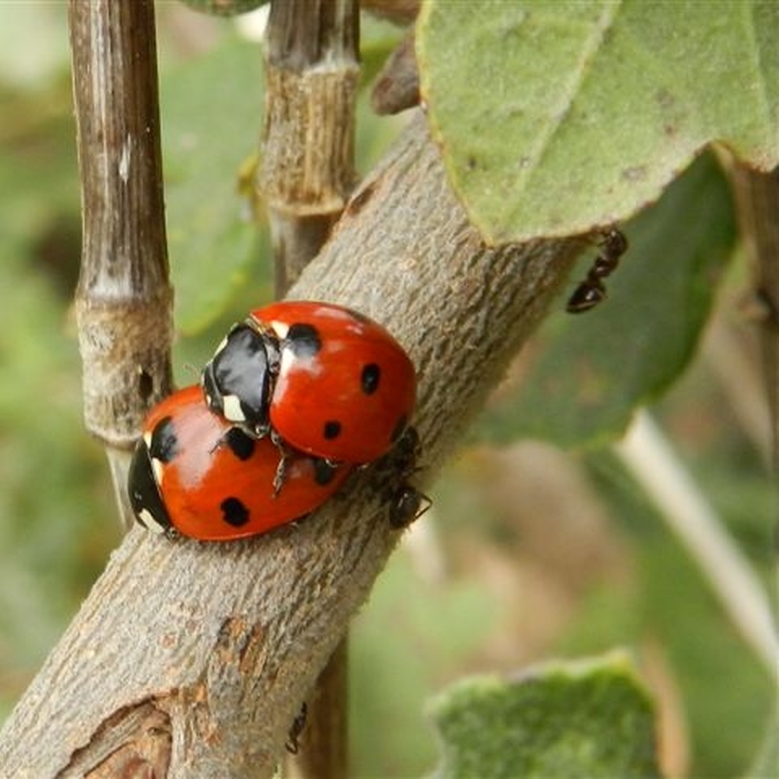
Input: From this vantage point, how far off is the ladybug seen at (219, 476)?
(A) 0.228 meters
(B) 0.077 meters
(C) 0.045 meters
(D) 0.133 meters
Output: (B) 0.077 meters
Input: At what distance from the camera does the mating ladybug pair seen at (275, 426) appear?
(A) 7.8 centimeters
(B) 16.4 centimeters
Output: (A) 7.8 centimeters
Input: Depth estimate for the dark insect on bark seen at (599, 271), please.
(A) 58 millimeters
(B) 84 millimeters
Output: (B) 84 millimeters
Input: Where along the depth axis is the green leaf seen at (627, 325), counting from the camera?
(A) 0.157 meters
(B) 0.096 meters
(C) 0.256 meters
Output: (B) 0.096 meters
